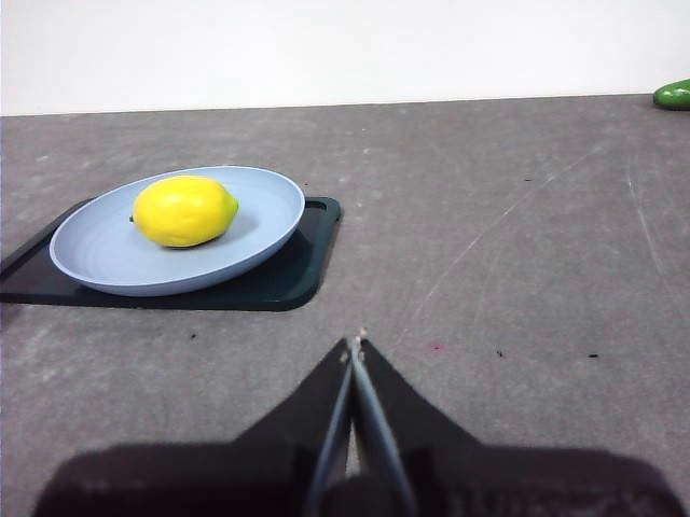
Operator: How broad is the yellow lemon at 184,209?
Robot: 79 mm.
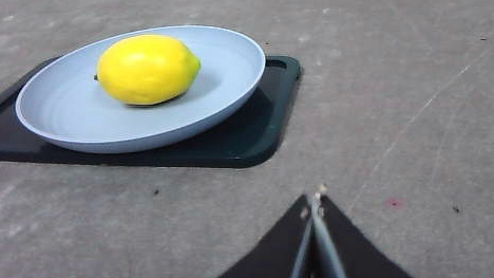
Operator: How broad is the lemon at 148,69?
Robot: 78 mm.
